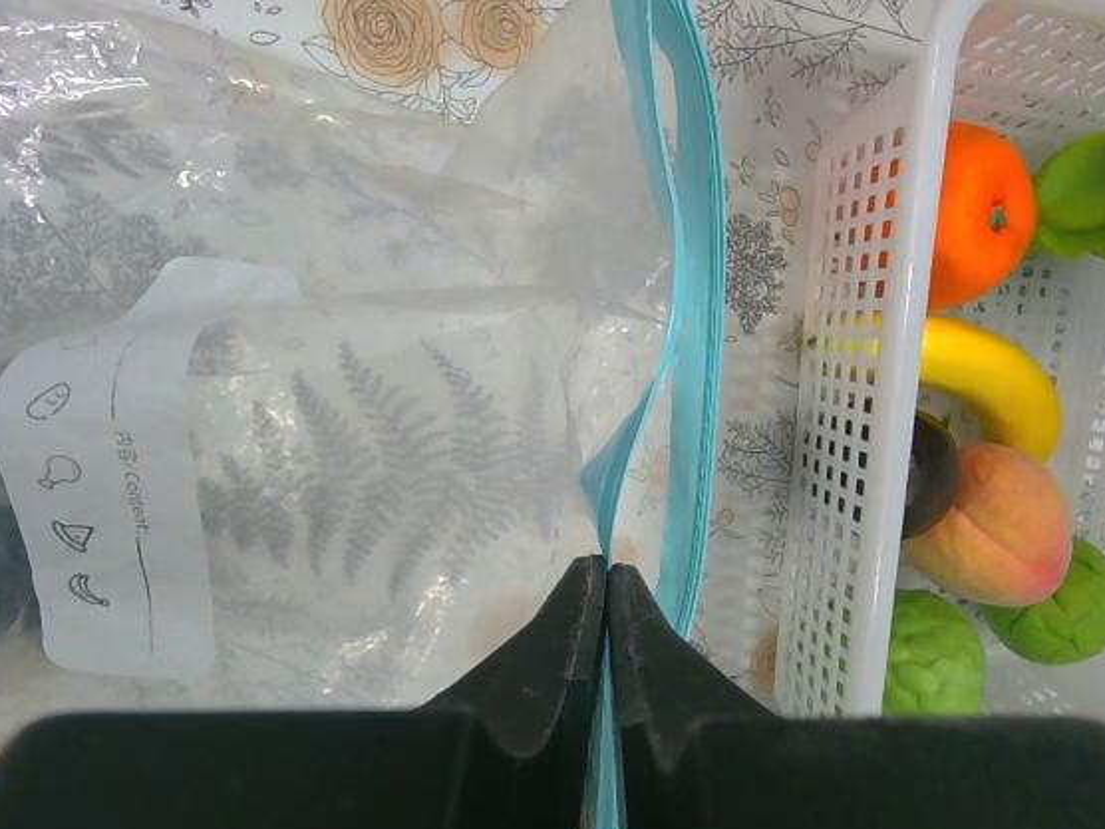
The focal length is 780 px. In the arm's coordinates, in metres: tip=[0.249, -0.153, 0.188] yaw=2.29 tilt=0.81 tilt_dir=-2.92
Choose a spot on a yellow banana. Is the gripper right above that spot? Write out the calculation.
Yellow banana: at (974, 362)
Where the gripper would land: (411, 455)
Gap right in the picture ≈ 0.240 m
Gap up in the picture ≈ 0.036 m
Picture right, in the arm's axes = (cos(yaw), sin(yaw)) = (cos(2.29), sin(2.29)) = (-0.659, 0.752)
Picture up, in the arm's axes = (-sin(yaw), cos(yaw)) = (-0.752, -0.659)
Move = gap right × picture right + gap up × picture up = 0.240 × (-0.659, 0.752) + 0.036 × (-0.752, -0.659) = (-0.185, 0.157) m
Goal = tip + move = (0.249, -0.153) + (-0.185, 0.157) = (0.064, 0.004) m
Length of the move = √((-0.185)² + 0.157²) = 0.243 m
Lined up (within 0.02 m)? 0.243 ≥ 0.02, so no
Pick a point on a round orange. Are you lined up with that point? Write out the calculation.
Round orange: at (988, 213)
Where the gripper would land: (411, 455)
Gap right in the picture ≈ 0.218 m
Gap up in the picture ≈ 0.096 m
Picture right, in the arm's axes = (cos(yaw), sin(yaw)) = (cos(2.29), sin(2.29)) = (-0.659, 0.752)
Picture up, in the arm's axes = (-sin(yaw), cos(yaw)) = (-0.752, -0.659)
Move = gap right × picture right + gap up × picture up = 0.218 × (-0.659, 0.752) + 0.096 × (-0.752, -0.659) = (-0.216, 0.101) m
Goal = tip + move = (0.249, -0.153) + (-0.216, 0.101) = (0.033, -0.052) m
Length of the move = √((-0.216)² + 0.101²) = 0.238 m
Lined up (within 0.02 m)? 0.238 ≥ 0.02, so no
